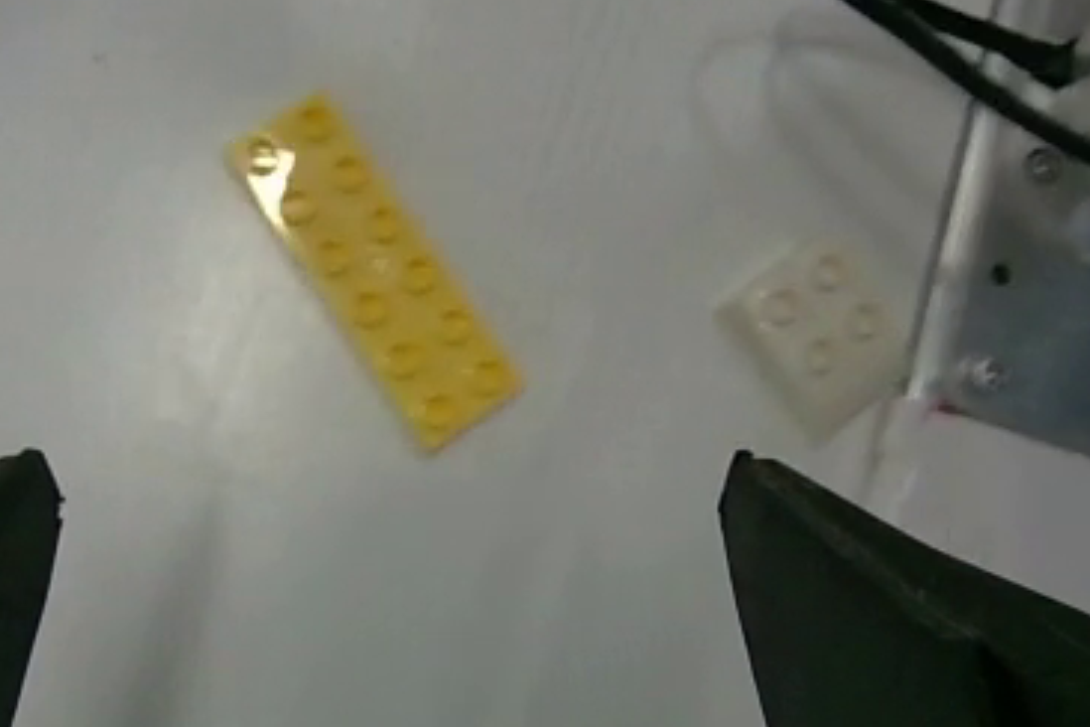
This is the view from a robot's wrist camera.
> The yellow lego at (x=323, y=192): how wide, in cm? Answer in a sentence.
A grasp on the yellow lego at (x=323, y=192) requires a jaw opening of about 2.9 centimeters.
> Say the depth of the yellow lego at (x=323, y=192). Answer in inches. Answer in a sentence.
In this image, the depth of the yellow lego at (x=323, y=192) is roughly 12.3 inches.
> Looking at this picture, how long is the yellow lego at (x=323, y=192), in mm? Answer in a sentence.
The physical length of the yellow lego at (x=323, y=192) comes to roughly 97 millimeters.
